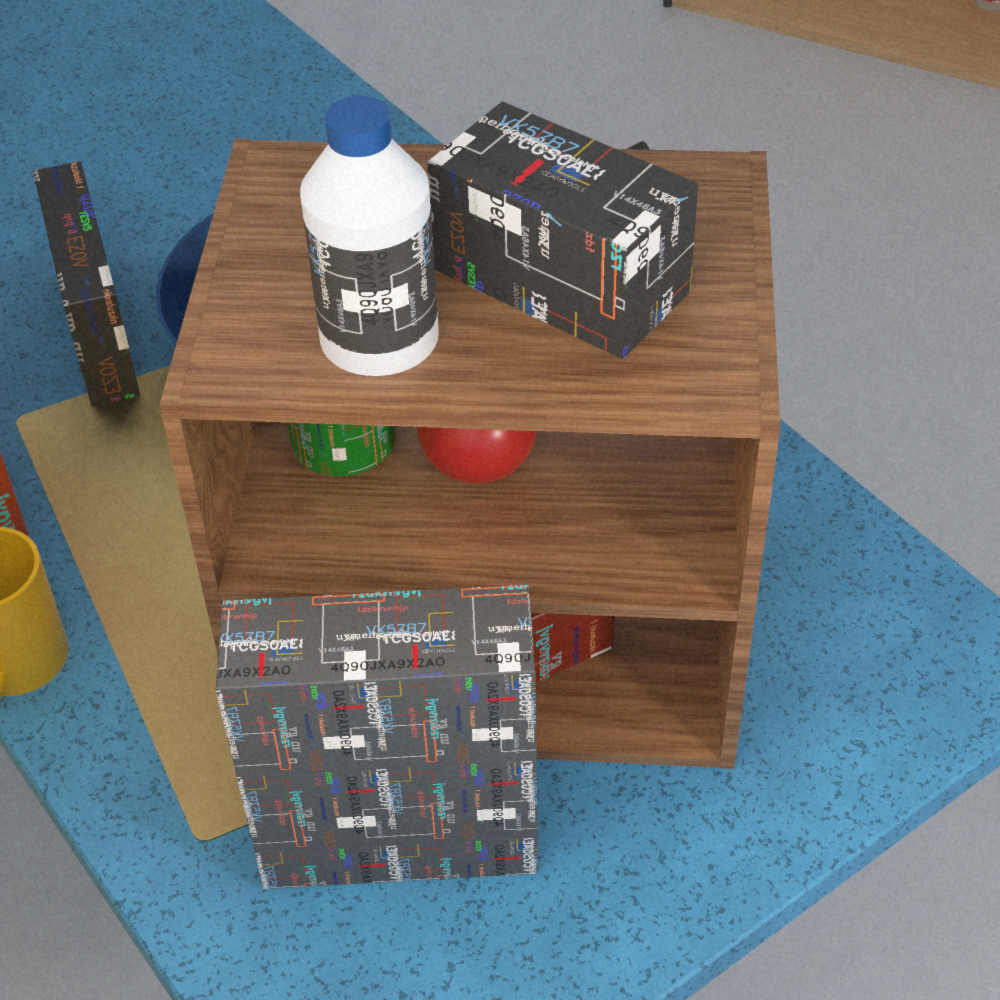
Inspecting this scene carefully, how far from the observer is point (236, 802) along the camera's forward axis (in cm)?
107.4

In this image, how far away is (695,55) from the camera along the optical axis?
2650 mm

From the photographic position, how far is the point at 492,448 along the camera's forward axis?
0.995 m

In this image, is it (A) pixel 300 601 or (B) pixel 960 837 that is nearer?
(A) pixel 300 601

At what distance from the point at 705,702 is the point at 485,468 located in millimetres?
224

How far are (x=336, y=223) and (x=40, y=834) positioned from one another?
1.116 metres

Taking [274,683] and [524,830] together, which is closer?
[274,683]

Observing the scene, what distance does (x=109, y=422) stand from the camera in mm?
1297

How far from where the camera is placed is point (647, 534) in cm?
100.8

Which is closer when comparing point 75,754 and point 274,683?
point 274,683

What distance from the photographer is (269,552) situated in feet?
3.298

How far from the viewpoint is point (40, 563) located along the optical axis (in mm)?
1095

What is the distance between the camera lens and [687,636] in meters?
1.140

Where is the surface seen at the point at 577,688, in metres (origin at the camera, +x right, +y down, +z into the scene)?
(0.049, 0.119, 1.114)

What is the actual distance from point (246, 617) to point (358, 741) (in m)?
0.088

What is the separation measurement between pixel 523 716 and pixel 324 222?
10.88 inches

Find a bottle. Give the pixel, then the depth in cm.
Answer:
[370, 244], 82.8 cm

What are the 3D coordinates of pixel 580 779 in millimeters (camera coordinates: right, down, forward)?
(49, 172, 1081)
